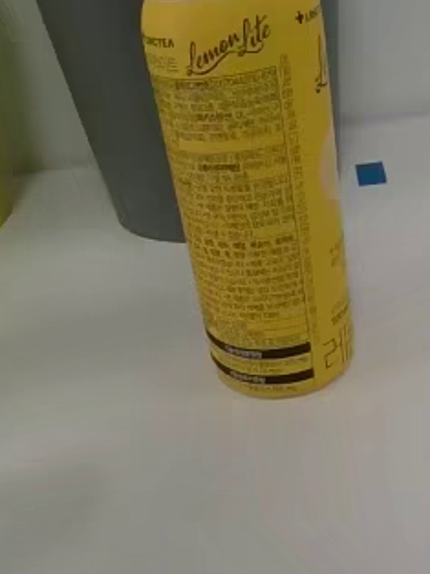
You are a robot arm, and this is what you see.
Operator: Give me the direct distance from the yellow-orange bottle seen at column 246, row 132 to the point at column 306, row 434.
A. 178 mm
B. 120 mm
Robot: B.
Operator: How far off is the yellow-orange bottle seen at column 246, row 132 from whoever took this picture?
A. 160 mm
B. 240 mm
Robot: B.
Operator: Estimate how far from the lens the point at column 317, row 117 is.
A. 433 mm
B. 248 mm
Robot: B.
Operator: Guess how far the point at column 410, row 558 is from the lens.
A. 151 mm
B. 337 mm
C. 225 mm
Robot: C.
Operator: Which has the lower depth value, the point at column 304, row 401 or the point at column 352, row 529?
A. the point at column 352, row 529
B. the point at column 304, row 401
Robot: A.
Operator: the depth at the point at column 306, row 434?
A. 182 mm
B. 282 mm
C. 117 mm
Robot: B.
